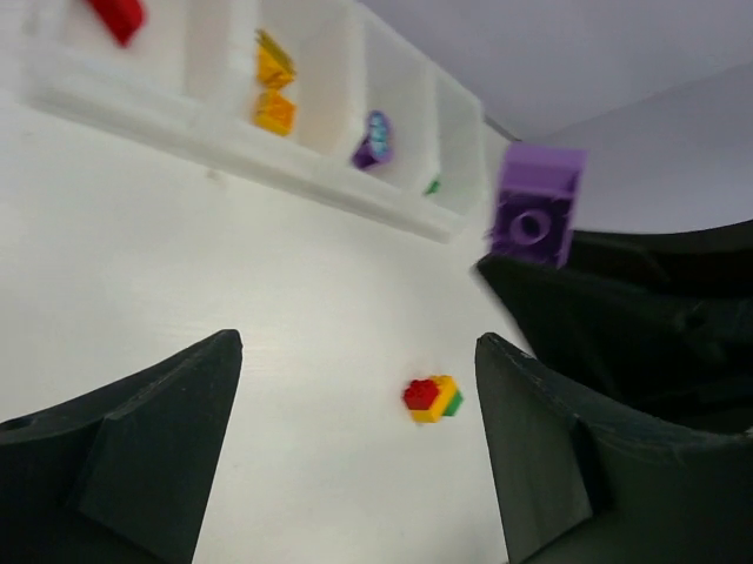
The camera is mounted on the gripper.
<question>keeping the gripper still, which horizontal direction in the frame should the green brick at pixel <455, 402> go to line up with it?</question>
<answer>left</answer>
<question>To put the green brick at pixel <455, 402> at the purple brick at pixel <539, 176>, which way in the frame must it move? Answer with up or down.</question>
<answer>up</answer>
<question>hey, is the purple brick at pixel <539, 176> to the right of the gripper right now? Yes or no?</question>
<answer>yes</answer>
<question>When the green brick at pixel <455, 402> is moved over to the purple brick at pixel <539, 176>, does it end up farther from the camera or closer to it?</question>
<answer>closer</answer>
